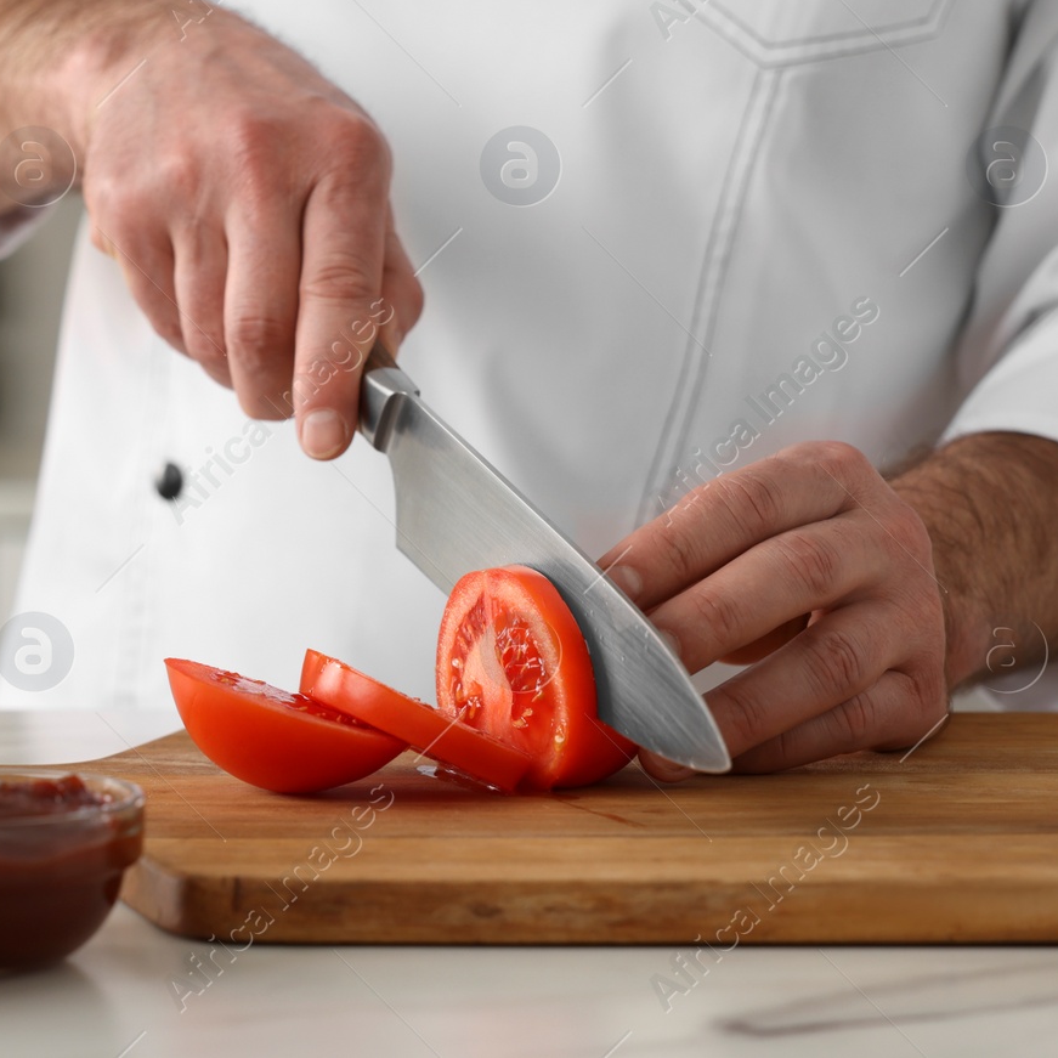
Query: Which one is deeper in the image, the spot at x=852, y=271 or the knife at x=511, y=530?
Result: spot at x=852, y=271
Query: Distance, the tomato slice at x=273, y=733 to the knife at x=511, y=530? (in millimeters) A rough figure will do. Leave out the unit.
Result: 113
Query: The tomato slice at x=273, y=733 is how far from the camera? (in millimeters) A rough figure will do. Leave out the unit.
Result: 782
